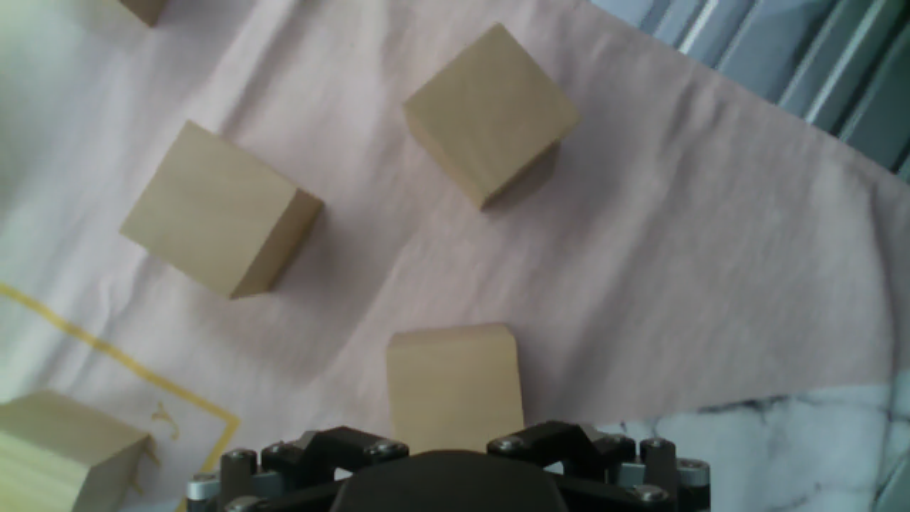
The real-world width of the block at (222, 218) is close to 7.9 cm.
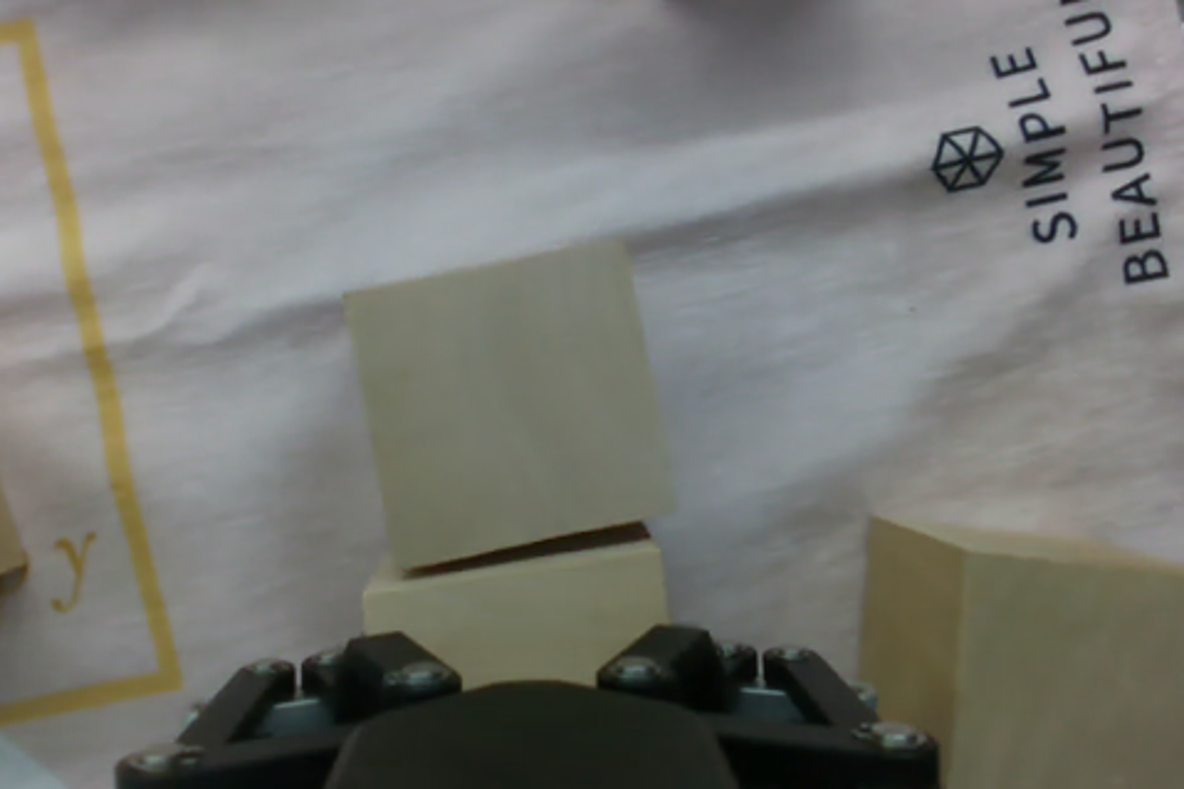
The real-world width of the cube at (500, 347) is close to 5.8 cm.
